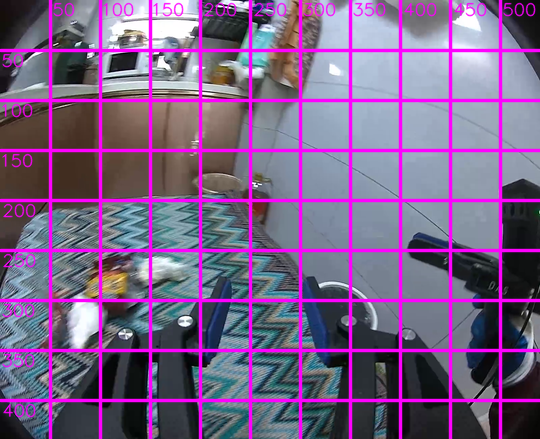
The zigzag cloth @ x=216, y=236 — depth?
40.2 cm

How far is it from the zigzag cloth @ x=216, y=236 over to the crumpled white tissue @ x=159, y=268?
14.8 cm

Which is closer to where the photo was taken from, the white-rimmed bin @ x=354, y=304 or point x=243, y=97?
the white-rimmed bin @ x=354, y=304

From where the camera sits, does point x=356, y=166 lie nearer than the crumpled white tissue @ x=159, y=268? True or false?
false

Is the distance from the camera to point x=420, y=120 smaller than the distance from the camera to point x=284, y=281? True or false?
false

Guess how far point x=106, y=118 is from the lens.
76.3 cm

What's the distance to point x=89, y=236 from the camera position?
29.5 cm

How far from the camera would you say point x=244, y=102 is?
107.0 cm

